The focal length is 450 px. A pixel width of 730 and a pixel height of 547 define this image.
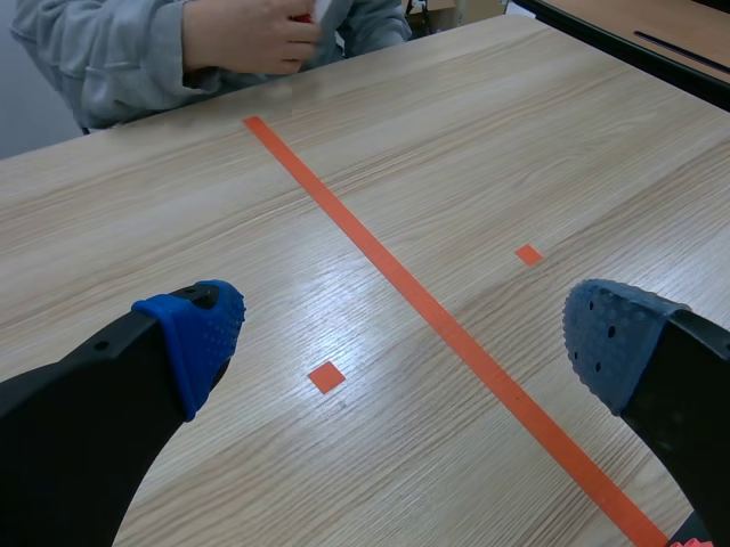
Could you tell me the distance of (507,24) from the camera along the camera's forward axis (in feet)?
2.18

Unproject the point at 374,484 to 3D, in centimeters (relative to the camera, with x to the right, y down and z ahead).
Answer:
(0.4, 12.9, 28.4)

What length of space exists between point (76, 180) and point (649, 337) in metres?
0.50

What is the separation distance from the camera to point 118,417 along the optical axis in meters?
0.08

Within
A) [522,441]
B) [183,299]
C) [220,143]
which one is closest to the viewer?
[183,299]

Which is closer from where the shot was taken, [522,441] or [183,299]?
[183,299]

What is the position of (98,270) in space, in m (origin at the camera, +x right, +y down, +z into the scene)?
(-0.228, -0.009, 0.375)

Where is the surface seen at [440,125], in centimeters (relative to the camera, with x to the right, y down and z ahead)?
(8.2, -17.8, 51.1)

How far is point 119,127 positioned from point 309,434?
40.7 centimetres

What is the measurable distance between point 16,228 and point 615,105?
662mm

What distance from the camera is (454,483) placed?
286 millimetres

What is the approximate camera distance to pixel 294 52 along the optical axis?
50.2 cm

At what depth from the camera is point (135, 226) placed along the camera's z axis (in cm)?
40.6

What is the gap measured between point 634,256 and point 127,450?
436mm

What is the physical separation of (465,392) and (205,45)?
0.43 meters

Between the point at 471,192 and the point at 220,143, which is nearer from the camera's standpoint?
the point at 471,192

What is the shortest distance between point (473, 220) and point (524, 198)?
0.207ft

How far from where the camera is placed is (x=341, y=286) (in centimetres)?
37.4

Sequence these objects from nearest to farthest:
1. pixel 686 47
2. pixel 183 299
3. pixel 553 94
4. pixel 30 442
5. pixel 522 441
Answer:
pixel 30 442, pixel 183 299, pixel 522 441, pixel 553 94, pixel 686 47

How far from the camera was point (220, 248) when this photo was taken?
1.289ft

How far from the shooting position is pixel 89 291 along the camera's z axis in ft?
1.19

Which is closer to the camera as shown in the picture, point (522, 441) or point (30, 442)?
point (30, 442)

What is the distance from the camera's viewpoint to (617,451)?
30.0 centimetres
